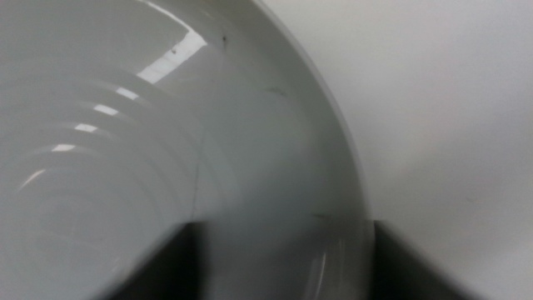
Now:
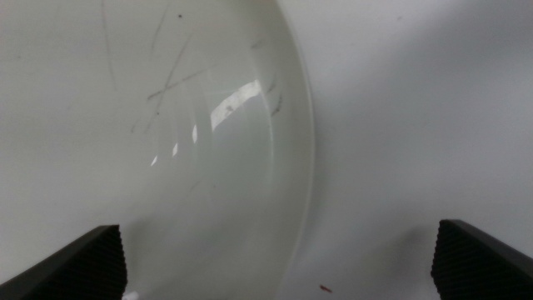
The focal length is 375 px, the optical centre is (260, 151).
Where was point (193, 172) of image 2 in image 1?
out of view
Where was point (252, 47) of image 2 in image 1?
out of view
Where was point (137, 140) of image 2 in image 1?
out of view
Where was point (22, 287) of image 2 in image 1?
on the gripper
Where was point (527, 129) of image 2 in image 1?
out of view
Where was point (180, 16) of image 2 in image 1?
out of view
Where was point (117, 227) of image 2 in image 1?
on the gripper
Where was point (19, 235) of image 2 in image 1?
out of view
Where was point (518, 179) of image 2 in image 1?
out of view
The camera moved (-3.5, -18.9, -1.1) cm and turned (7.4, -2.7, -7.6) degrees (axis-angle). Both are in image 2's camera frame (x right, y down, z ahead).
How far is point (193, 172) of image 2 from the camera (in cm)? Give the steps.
In image 1: out of view, so can't triangulate
Depth ≈ 13.4 cm
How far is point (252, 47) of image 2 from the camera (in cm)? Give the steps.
In image 1: out of view, so can't triangulate
Depth ≈ 12.9 cm
